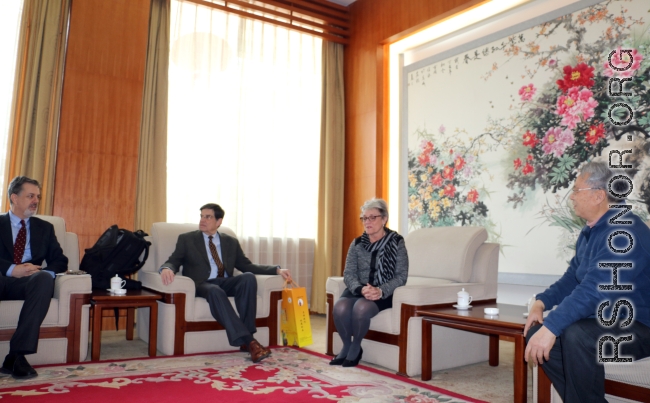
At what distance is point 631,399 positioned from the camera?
2.09 meters

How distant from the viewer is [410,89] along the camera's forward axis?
217 inches

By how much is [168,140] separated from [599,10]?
3.86m

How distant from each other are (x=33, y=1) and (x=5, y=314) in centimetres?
280

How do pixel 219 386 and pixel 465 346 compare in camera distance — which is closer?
pixel 219 386

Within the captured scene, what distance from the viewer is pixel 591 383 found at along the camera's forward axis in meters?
1.92

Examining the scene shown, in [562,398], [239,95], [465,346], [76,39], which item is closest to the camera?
[562,398]

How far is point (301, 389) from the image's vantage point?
8.86 feet

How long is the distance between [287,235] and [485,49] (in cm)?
277

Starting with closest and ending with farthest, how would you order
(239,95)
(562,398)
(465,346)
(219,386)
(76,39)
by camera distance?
1. (562,398)
2. (219,386)
3. (465,346)
4. (76,39)
5. (239,95)

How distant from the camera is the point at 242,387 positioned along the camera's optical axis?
2709 millimetres

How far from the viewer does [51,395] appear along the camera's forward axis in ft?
8.11

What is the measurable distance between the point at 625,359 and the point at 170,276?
2.63 meters

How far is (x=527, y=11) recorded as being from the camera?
4.43 m

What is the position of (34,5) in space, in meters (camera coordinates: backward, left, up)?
(-4.41, 2.47, 1.67)

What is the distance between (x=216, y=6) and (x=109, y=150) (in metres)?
1.90

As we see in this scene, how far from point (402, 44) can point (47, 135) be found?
3681 mm

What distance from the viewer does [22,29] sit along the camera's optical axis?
437 centimetres

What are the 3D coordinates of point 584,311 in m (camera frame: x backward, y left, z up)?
(-2.00, -1.00, -0.42)

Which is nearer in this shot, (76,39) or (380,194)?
(76,39)

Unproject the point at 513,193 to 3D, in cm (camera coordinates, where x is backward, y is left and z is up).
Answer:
(-435, -158, 7)

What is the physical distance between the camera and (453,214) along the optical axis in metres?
4.85
